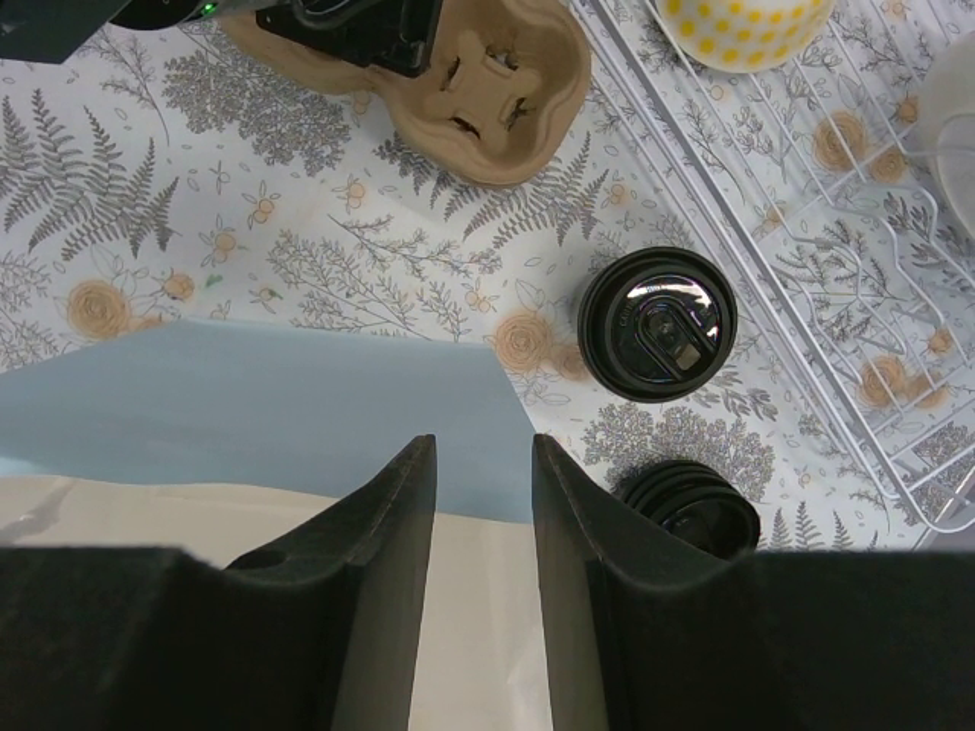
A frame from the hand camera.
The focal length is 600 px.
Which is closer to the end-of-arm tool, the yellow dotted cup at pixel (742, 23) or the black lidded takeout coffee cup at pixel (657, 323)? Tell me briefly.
It's the black lidded takeout coffee cup.
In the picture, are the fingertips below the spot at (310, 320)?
Yes.
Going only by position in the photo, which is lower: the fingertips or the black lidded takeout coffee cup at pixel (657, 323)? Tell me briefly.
In the photo, the fingertips appear lower than the black lidded takeout coffee cup at pixel (657, 323).
